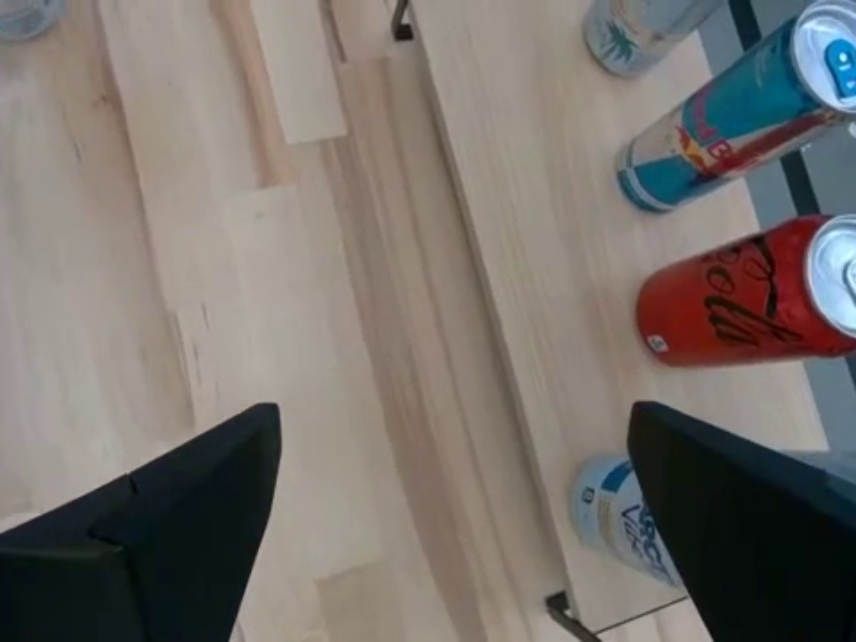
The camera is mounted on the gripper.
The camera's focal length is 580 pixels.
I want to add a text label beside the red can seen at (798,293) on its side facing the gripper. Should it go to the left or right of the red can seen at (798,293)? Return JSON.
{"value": "left"}
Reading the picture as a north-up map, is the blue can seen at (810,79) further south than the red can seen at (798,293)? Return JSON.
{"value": "no"}
